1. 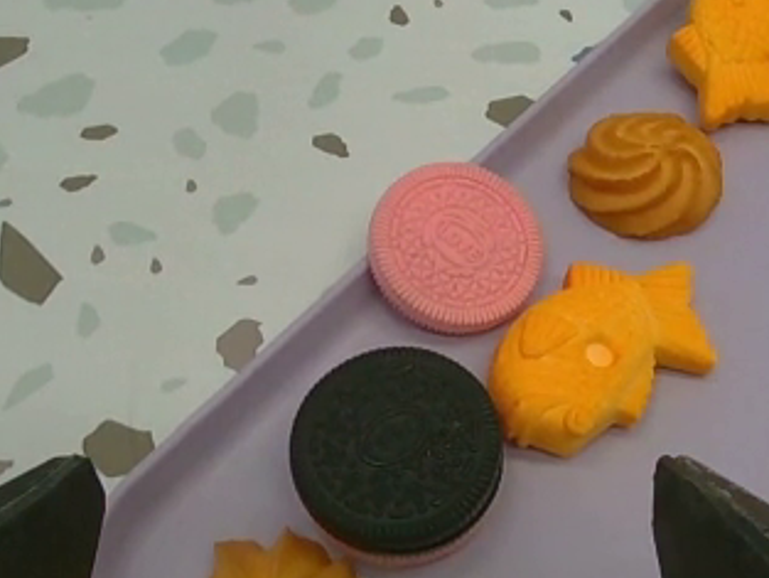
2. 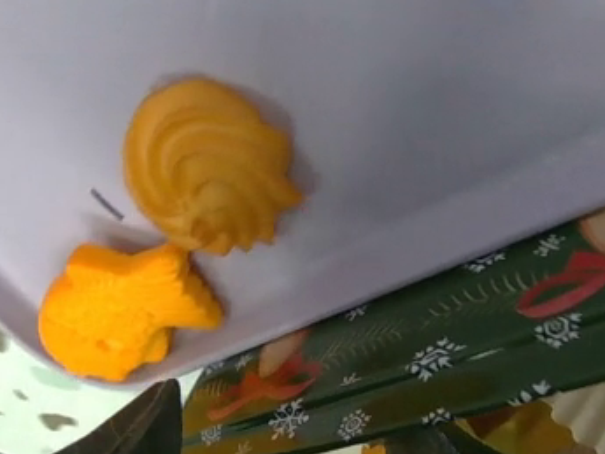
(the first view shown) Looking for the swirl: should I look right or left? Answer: right
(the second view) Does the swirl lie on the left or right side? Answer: left
